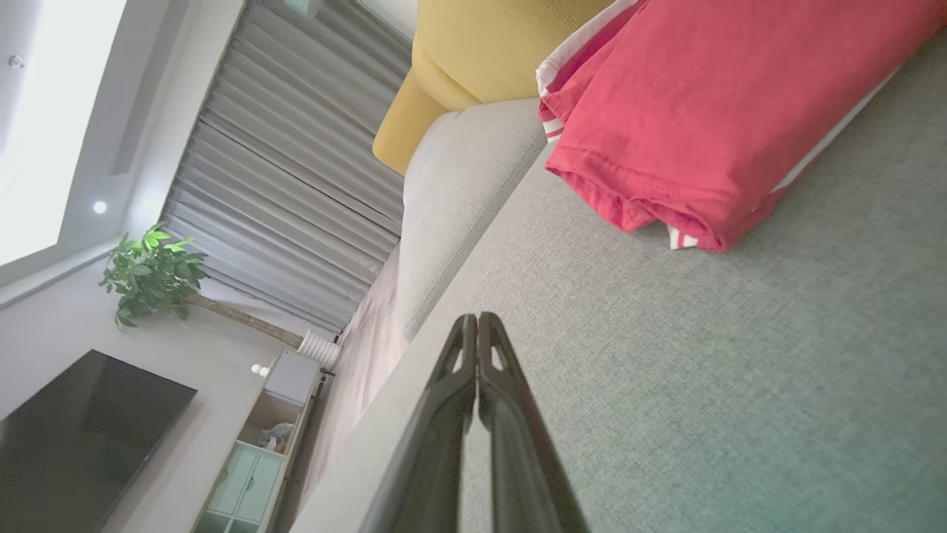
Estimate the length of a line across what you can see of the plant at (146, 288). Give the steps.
True span ≈ 75.0 cm
Endpoints: (128, 326), (172, 237)
Apparent span = sqrt((172 - 128)^2 + (326 - 237)^2) = 99 px
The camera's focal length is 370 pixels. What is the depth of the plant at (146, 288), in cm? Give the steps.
Depth = focal length * true span / apparent span = 370 * 75.0 / 99 = 280.3 cm
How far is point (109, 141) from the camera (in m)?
2.516
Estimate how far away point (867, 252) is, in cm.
11.8
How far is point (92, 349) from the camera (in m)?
2.282
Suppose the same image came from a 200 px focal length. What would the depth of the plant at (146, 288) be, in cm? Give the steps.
Depth = focal length * true span / apparent span = 200 * 75.0 / 99 = 151.5 cm
